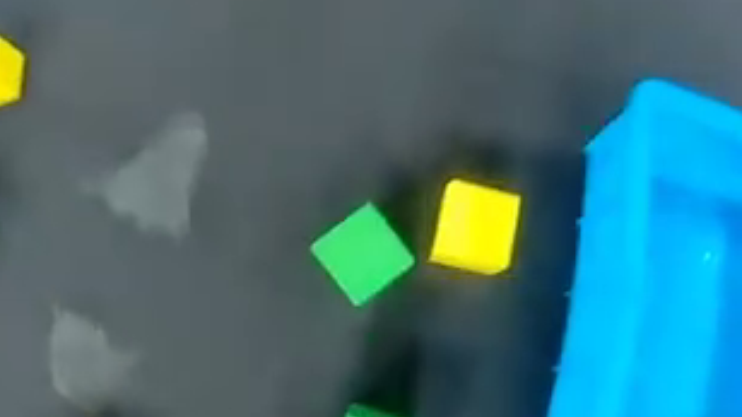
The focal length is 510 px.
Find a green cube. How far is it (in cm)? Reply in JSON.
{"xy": [364, 256], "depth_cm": 19.4}
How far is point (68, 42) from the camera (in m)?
0.244
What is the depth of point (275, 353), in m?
0.223
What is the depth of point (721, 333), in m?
0.203
